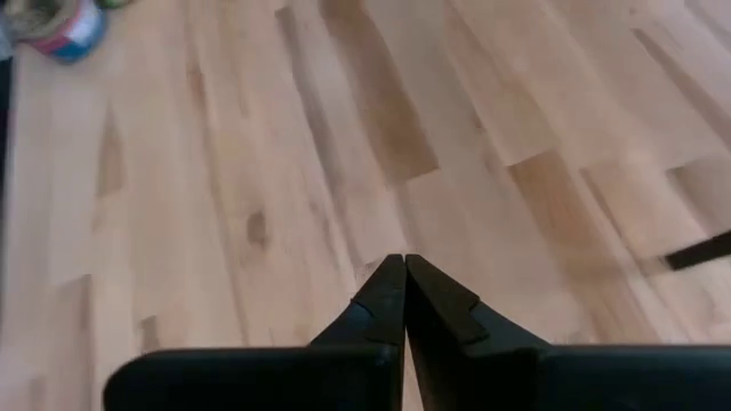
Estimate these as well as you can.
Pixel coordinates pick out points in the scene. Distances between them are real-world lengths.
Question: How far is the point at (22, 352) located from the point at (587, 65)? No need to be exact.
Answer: Approx. 20 in.

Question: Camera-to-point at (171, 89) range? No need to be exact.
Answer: Approx. 14 in.

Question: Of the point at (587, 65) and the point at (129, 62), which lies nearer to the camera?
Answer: The point at (587, 65).

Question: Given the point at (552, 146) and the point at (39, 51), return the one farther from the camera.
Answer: The point at (39, 51).

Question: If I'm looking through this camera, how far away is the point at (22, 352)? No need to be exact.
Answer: Approx. 12 in.

